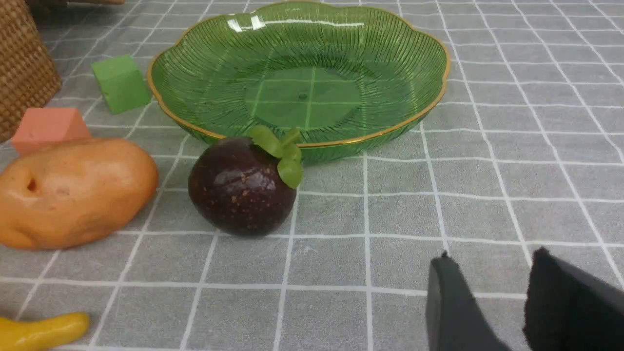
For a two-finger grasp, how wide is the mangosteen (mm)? 66 mm
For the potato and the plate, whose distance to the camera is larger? the plate
